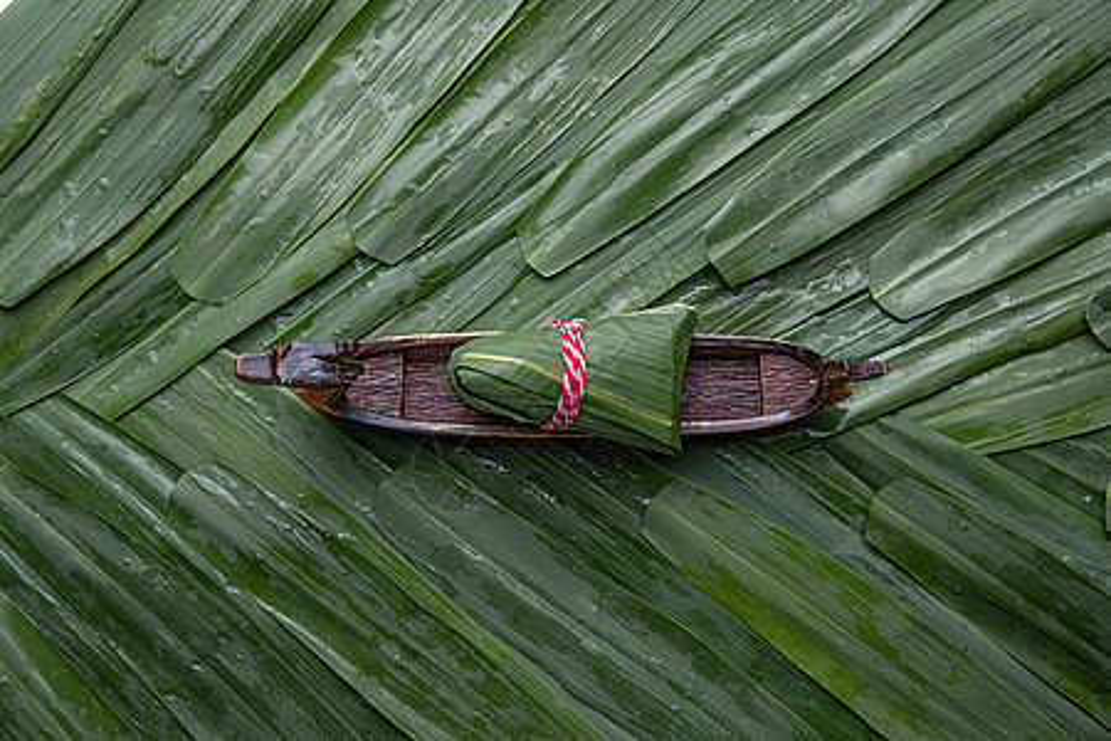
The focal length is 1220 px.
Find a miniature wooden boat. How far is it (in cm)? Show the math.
Pixel: (438, 408)
Endpoints: (235, 374), (882, 374)
Size in pixels = 882 − 235 = 647 px
Real size ≈ 28.7 cm
Distance = focal length × real size ÷ size in pixels = 1220 × 28.7 ÷ 647 = 54.1 cm
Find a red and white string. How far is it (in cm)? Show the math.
Pixel: (569, 374)
Endpoints: (566, 428), (574, 319)
Size in pixels = √((574 − 566)² + (428 − 319)²) = 109 px
Real size ≈ 4.6 cm
Distance = focal length × real size ÷ size in pixels = 1220 × 4.6 ÷ 109 = 51.5 cm
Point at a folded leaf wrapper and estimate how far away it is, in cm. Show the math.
Pixel: (611, 376)
Endpoints: (448, 374), (682, 376)
Size in pixels = √((682 − 448)² + (376 − 374)²) = 234 px
Real size ≈ 10.0 cm
Distance = focal length × real size ÷ size in pixels = 1220 × 10.0 ÷ 234 = 52.1 cm
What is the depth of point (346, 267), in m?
0.579
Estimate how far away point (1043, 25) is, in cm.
53.2
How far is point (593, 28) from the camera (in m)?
0.565
